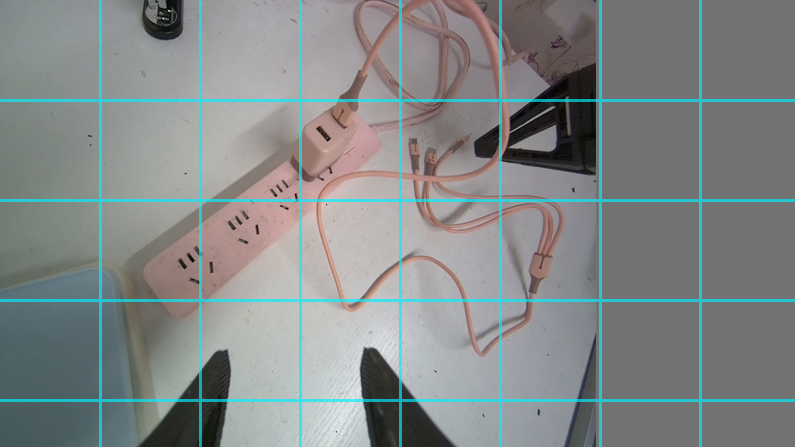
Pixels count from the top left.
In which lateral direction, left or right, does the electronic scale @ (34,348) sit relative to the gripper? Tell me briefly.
Left, that's it.
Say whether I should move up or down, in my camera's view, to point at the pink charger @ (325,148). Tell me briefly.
Direction: up.
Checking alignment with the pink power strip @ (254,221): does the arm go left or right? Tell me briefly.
Easy: left.
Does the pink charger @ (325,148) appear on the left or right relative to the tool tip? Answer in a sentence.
I'm going with right.
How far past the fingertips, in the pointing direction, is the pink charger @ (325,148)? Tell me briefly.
Close to 4.6 inches.
